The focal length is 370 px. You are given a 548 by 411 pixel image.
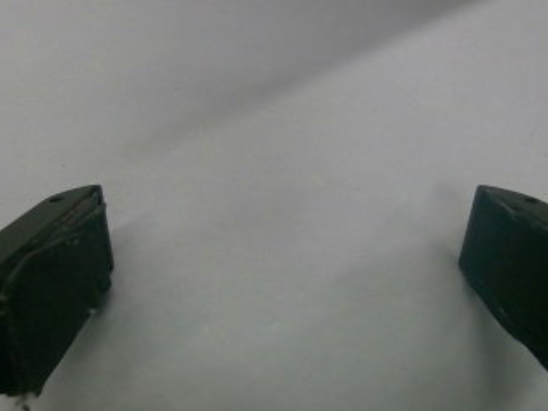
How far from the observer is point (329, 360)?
3.75 inches

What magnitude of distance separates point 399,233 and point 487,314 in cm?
3.0

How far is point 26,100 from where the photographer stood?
0.12 m

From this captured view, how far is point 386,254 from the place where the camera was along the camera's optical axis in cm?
10.5

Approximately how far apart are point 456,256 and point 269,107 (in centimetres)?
7.2

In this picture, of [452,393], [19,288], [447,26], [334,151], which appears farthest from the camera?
[447,26]

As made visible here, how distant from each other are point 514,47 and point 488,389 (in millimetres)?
116

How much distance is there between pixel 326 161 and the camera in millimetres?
115

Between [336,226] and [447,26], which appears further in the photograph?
[447,26]

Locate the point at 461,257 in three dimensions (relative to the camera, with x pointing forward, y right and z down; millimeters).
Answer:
(104, 52, 15)

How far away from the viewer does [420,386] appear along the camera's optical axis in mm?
94

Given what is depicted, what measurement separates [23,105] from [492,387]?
0.16m

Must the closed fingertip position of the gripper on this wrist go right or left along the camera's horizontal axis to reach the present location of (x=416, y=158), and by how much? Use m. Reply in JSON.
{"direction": "right", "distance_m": 0.037}

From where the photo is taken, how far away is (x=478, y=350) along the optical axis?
0.10m

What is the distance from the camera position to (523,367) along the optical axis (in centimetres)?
9.0

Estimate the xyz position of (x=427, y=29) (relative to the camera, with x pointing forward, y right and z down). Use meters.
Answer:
(0.137, 0.056, -0.065)

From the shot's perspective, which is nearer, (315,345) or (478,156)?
(315,345)

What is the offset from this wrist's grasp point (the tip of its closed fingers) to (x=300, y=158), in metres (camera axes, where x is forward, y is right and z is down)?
(0.003, 0.001, -0.017)

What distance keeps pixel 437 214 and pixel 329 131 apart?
4.1 centimetres

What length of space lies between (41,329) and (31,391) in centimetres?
1.0

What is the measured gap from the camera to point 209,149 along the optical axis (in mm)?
115

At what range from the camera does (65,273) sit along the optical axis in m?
0.07

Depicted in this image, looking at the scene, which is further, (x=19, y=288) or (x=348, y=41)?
(x=348, y=41)

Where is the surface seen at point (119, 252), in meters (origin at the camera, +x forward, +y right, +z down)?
(0.103, -0.044, 0.013)

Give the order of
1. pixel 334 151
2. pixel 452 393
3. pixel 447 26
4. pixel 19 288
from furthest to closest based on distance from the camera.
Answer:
pixel 447 26
pixel 334 151
pixel 452 393
pixel 19 288

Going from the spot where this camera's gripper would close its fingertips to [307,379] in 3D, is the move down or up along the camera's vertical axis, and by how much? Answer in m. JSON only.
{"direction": "down", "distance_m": 0.042}

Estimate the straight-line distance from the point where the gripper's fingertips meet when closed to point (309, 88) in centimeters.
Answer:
4.4
